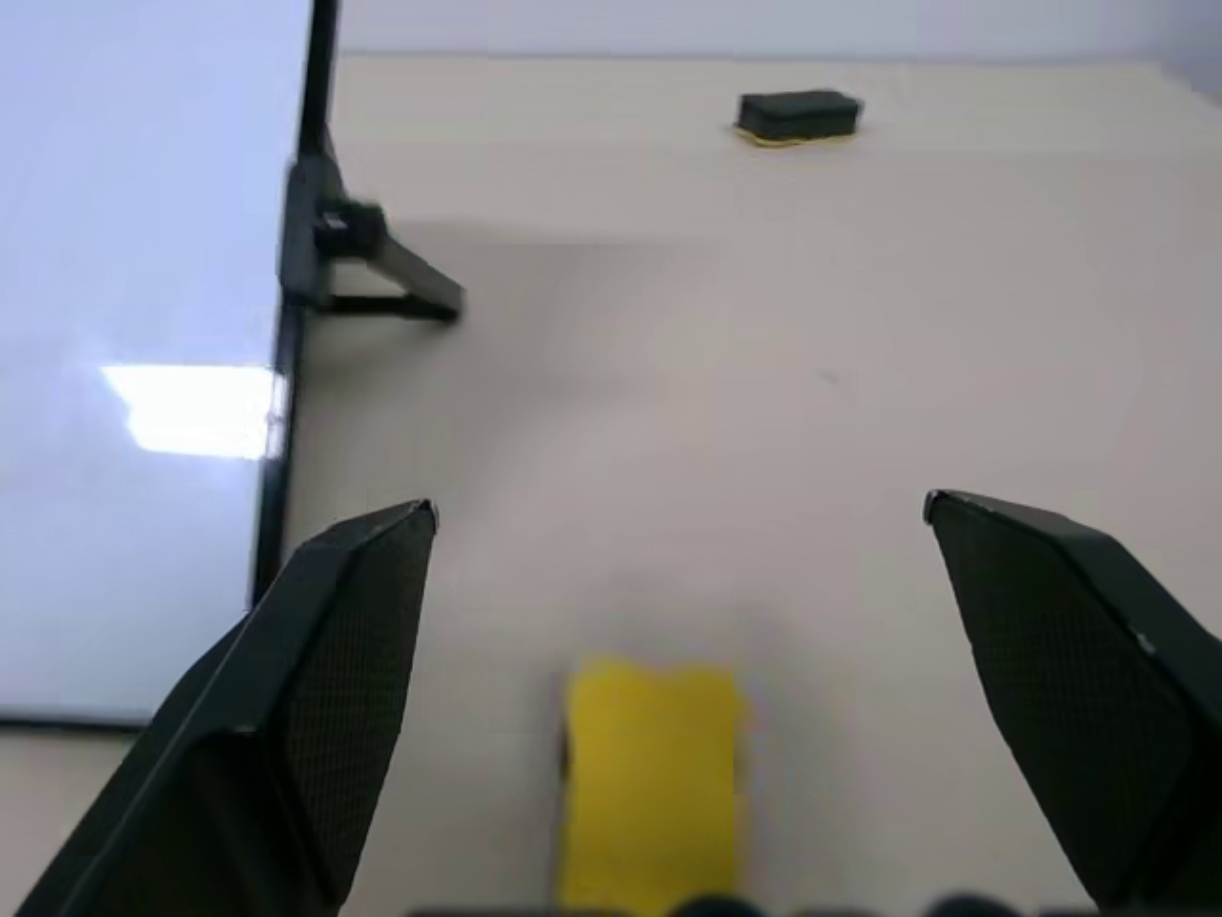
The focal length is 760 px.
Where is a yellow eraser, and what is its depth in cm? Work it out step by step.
Location: (653, 778)
Endpoints: (562, 782), (738, 792)
Size in pixels = sqrt((738 - 562)^2 + (792 - 782)^2) = 176 px
Actual size: about 3.2 cm
Distance = focal length * actual size / size in pixels = 760 * 3.2 / 176 = 13.8 cm
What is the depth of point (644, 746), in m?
0.140
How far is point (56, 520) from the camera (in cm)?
16.9
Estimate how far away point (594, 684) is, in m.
0.147
